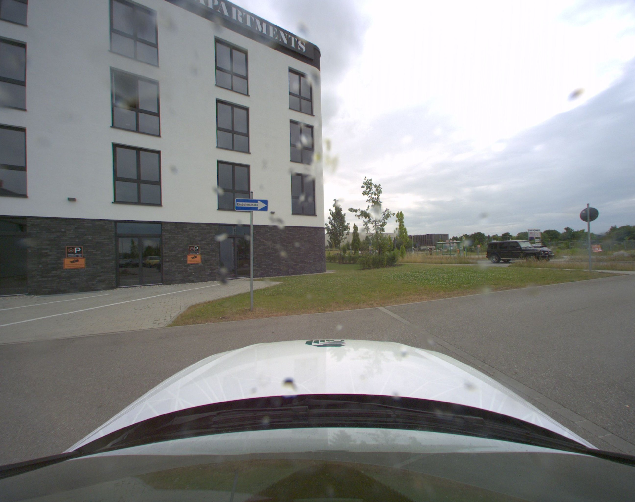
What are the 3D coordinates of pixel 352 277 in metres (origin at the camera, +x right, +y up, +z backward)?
(1.54, -1.36, -11.89)

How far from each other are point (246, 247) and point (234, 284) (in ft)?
10.1

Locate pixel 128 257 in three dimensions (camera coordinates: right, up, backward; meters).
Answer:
(-8.56, -0.34, -10.52)

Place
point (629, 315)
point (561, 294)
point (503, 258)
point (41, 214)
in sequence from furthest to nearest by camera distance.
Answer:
point (503, 258) > point (41, 214) > point (561, 294) > point (629, 315)

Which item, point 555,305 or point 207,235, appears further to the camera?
point 207,235

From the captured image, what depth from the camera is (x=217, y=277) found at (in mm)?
12067

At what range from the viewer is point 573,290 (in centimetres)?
694

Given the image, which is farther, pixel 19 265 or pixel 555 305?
pixel 19 265

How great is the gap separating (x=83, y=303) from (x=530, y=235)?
38.0 metres

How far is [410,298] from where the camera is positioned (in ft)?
22.7

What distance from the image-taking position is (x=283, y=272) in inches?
548

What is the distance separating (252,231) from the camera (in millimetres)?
13045

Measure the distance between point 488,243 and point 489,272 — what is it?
13645 millimetres

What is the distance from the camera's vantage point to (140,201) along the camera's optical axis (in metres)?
10.7

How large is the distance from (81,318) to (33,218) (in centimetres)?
673

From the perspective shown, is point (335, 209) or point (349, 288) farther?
point (335, 209)

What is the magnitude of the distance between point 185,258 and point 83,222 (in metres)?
3.83

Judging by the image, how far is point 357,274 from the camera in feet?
42.1

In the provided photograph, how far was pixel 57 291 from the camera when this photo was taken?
9145 millimetres

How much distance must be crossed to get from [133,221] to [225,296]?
633 cm

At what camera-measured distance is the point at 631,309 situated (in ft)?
16.2

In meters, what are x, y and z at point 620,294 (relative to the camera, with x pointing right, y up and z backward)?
(7.80, -1.17, -6.20)

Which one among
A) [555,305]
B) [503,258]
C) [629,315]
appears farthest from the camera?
[503,258]
